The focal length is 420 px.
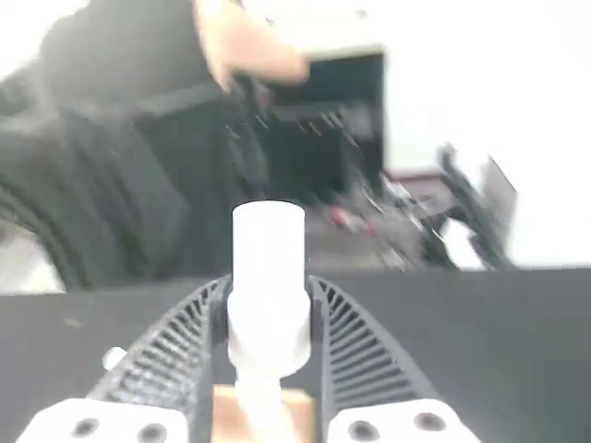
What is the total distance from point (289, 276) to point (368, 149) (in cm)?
163.7

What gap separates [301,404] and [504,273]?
0.278 meters

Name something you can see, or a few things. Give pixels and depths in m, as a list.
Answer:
- cardboard box [226,417]: 0.386 m

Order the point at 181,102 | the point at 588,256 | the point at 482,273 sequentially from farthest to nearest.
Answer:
the point at 588,256, the point at 181,102, the point at 482,273

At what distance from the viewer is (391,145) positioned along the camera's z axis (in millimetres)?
1680

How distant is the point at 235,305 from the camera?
0.118 meters

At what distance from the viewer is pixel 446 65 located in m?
1.427

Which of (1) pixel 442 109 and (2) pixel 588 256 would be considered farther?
(1) pixel 442 109

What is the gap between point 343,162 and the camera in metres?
1.742

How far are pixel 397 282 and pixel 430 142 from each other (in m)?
1.255

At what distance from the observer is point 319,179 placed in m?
1.797

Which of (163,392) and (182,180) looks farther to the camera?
(182,180)

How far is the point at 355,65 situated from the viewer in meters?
1.480

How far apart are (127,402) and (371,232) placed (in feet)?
4.940

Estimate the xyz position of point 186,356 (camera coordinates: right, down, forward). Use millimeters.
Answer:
(-23, 31, 93)

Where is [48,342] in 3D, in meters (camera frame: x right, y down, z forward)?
(-0.291, 0.153, 0.506)

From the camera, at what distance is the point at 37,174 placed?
726 millimetres

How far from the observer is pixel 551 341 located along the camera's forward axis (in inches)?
16.02
